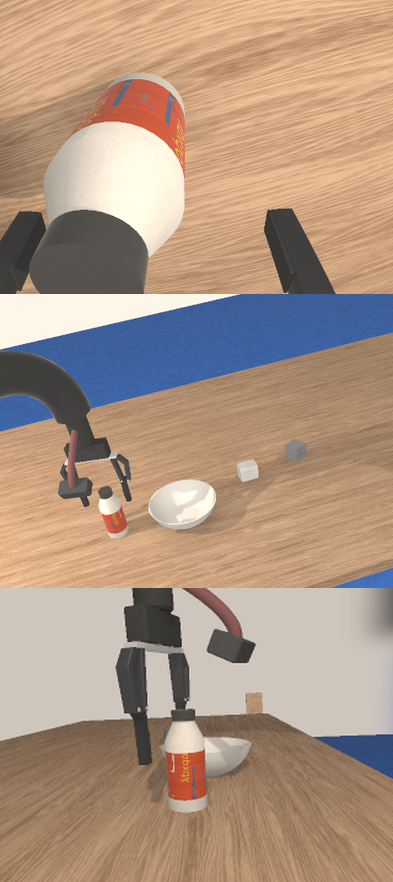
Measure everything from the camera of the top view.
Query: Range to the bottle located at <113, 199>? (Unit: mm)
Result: 85
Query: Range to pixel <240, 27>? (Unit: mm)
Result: 164
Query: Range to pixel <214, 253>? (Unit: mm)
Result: 232
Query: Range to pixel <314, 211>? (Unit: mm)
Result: 218
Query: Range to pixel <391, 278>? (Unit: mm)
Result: 259
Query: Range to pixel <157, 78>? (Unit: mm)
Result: 169
